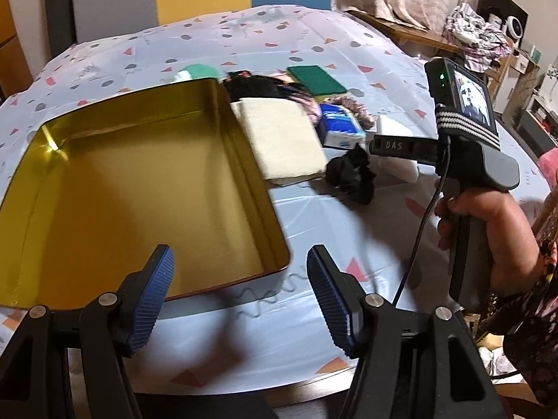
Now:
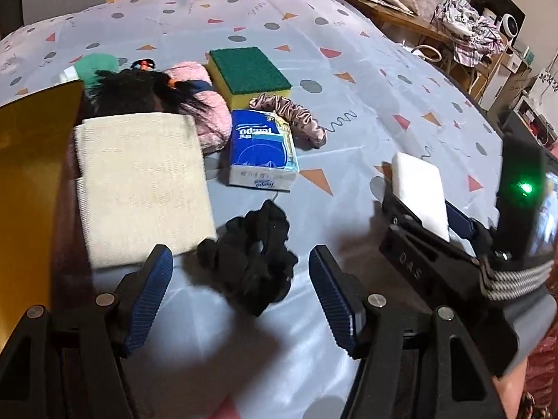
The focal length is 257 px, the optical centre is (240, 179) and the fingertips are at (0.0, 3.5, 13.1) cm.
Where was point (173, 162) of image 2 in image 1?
[298, 126]
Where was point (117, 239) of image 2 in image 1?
[278, 163]
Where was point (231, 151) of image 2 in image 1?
[323, 126]
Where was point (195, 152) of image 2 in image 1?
[308, 123]
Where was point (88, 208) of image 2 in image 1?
[257, 147]
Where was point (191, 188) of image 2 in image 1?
[311, 140]
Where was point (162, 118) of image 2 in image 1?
[286, 102]
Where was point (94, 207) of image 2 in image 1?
[262, 146]
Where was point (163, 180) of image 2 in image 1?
[296, 135]
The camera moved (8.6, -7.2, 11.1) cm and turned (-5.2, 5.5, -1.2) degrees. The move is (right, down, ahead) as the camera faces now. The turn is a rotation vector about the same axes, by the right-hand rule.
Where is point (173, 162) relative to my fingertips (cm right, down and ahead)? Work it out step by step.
Same point in image 1: (298, 126)
Lens distortion: small
Without the rotation = (298, 126) rotated by (5.2, -5.5, 1.2) degrees = (275, 103)
Shift in x = 275 - 173 = 102 px
Pixels from centre = 275 - 240 = 35 px
Depth = (focal length × move right - pixels from centre × move ahead) / shift = (257 × 8.6 - 35 × 11.1) / 102 = (2210.2 - 388.5) / 102 = 1821.7 / 102 = 17.9 cm
Right of the camera ≈ -4.8 cm
Down from the camera ≈ -1.2 cm
Offset = (right, down, depth) - fingertips = (-4.8, -1.2, 17.9) - (0.0, 3.5, 13.1) = (-4.8, -4.7, 4.8) cm
Would the fingertips close on that exact spot? no
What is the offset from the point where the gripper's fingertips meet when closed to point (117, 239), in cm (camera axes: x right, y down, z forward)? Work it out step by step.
Same point in image 1: (278, 163)
Lens distortion: too large to triangulate
Depth ≈ 13.6 cm
Right of the camera ≈ -7.3 cm
Down from the camera ≈ 3.5 cm
Offset = (right, down, depth) - fingertips = (-7.3, 3.5, 13.6) - (0.0, 3.5, 13.1) = (-7.3, 0.0, 0.5) cm
Would the fingertips close on that exact spot? no
